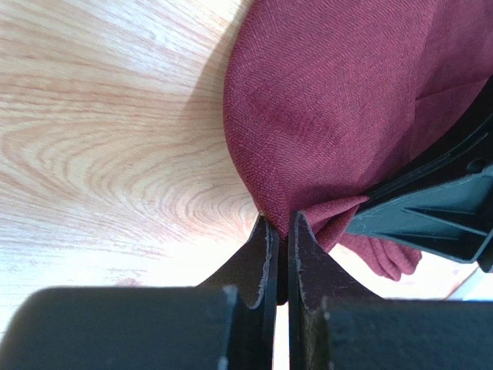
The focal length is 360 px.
Operator: Is the napkin near (343, 94) less than 10 cm away from the gripper tips or not? Answer in JSON.
Robot: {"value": true}
